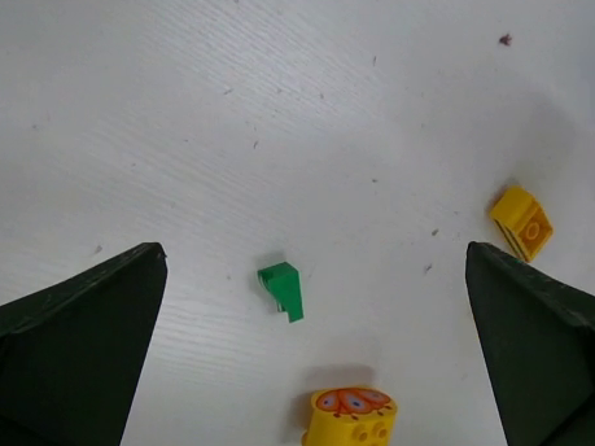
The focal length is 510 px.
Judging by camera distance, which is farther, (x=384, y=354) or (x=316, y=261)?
(x=384, y=354)

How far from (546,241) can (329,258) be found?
0.190m

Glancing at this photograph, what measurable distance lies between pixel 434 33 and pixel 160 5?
16.8 centimetres

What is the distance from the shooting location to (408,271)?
355 millimetres

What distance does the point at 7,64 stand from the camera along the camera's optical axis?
0.213 m

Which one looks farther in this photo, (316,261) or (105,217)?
(316,261)

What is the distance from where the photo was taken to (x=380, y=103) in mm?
303

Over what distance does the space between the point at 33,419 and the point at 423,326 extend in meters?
0.322

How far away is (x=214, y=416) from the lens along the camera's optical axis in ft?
1.028

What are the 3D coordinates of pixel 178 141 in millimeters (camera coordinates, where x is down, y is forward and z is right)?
(-40, 254, -59)

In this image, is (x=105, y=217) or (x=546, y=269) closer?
(x=105, y=217)

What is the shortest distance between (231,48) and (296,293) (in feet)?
0.455

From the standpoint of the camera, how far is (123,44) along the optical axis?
0.230 metres

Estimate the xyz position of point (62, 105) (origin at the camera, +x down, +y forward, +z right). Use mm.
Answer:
(-52, 227, -103)

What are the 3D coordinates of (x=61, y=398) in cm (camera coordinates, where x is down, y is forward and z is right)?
(3.3, 10.0, -4.5)

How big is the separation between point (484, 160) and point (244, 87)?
192 mm

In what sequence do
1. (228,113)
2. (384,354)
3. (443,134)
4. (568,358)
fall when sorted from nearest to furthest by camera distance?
(568,358)
(228,113)
(443,134)
(384,354)

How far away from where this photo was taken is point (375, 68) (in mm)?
294

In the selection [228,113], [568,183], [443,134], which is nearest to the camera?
[228,113]

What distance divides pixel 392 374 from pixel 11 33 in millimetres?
315

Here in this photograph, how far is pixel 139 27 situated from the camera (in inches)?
9.08

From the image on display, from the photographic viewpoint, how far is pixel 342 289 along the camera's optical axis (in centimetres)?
33.2

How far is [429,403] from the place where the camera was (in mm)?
409
